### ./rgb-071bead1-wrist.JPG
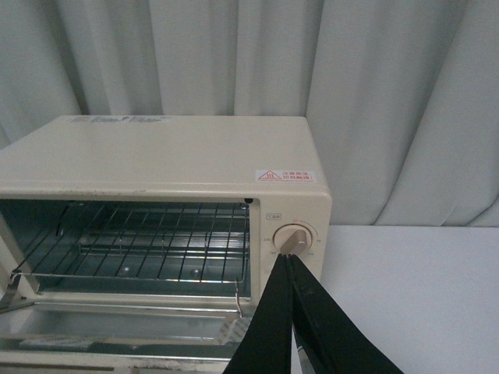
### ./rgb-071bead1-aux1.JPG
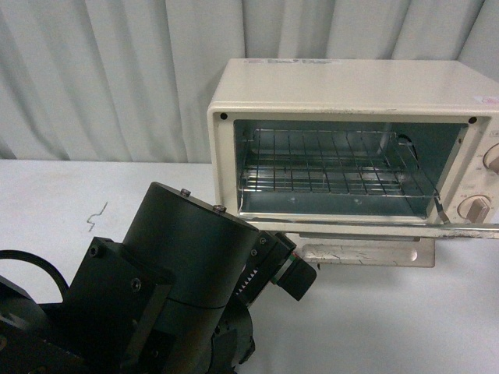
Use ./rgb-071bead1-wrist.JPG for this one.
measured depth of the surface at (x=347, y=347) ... 6.2 cm
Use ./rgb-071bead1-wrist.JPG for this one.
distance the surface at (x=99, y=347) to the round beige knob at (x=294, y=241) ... 17.1 cm
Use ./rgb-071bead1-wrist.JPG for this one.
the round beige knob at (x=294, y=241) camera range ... 28.0 cm
